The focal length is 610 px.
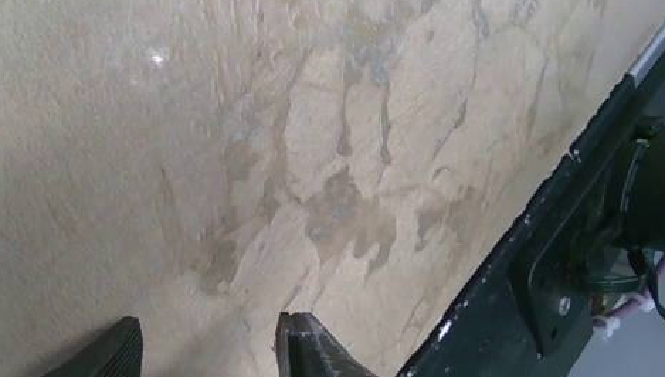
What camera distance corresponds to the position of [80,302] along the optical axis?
135 millimetres

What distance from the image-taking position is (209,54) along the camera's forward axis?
147mm

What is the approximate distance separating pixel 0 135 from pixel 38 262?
0.095 feet

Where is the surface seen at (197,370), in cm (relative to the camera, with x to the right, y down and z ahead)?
(-3.8, 5.1, 16.5)

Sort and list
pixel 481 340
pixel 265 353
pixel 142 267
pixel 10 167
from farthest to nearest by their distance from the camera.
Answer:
pixel 481 340 > pixel 265 353 > pixel 142 267 > pixel 10 167

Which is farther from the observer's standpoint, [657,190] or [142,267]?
[657,190]

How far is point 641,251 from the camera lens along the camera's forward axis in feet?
1.092

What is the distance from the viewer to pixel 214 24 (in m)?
0.147

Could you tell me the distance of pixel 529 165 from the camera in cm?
28.2

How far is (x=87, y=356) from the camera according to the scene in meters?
0.104

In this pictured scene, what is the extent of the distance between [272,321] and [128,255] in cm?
5.8

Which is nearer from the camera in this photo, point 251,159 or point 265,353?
point 251,159

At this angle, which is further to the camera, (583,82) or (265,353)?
(583,82)

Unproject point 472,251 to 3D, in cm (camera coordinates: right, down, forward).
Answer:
(5.7, 2.7, 26.4)

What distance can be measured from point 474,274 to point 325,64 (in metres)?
0.135

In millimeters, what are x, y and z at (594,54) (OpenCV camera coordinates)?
(120, -62, 304)

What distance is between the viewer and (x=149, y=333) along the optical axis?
151 millimetres

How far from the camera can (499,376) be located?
29.6 cm

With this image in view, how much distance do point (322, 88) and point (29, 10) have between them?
0.279 feet

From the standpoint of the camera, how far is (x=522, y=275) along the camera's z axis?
28.2 cm

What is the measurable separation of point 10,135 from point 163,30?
0.042 metres

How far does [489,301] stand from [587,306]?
4.00 inches

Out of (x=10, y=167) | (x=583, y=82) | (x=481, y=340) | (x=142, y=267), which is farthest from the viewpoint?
(x=583, y=82)
